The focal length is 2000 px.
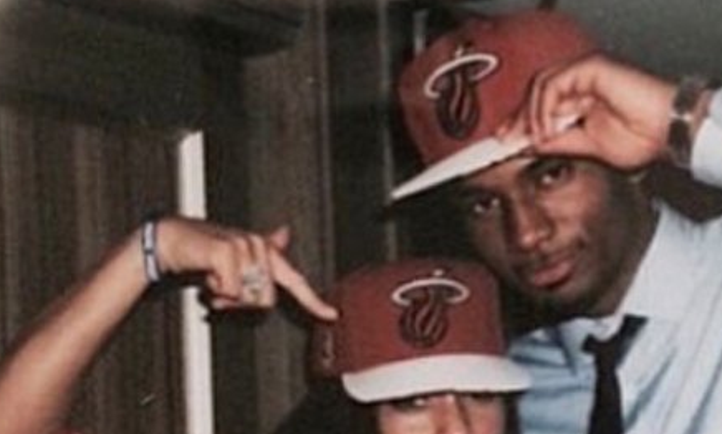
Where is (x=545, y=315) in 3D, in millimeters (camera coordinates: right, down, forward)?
(127, 68, 1371)

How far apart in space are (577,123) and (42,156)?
38 centimetres

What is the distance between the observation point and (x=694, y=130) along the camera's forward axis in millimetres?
1321

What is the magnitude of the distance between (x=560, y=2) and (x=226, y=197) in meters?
0.28

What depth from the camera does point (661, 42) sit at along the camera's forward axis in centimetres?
134

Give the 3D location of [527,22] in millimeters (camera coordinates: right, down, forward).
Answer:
(116, -135, 1392)

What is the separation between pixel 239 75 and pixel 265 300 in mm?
175

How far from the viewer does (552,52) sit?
138 cm

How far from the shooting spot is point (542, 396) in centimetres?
138

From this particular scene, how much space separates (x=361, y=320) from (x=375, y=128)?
0.47ft

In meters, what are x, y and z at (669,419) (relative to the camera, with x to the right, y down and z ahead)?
(0.21, 0.14, 1.35)

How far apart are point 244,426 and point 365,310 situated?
13cm

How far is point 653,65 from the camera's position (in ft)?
4.40

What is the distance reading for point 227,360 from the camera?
1436 millimetres

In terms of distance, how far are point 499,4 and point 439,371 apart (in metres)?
0.26

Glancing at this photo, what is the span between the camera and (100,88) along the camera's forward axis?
1.47 metres

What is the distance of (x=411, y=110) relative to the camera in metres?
1.43

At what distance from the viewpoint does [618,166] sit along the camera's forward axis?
1343 millimetres
